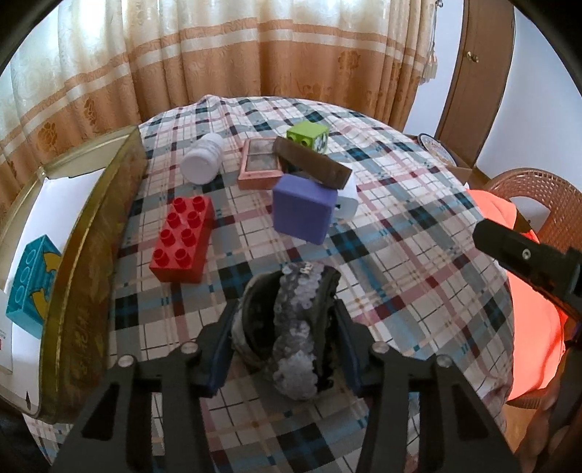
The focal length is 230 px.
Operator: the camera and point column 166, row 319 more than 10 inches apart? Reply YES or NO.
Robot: NO
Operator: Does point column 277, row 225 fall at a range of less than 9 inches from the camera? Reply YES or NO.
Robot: YES
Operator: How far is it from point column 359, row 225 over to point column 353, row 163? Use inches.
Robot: It comes to 3.6 inches.
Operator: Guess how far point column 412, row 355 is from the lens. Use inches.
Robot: Maybe 4.0 inches.
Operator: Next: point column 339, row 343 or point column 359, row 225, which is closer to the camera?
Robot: Point column 339, row 343 is nearer.
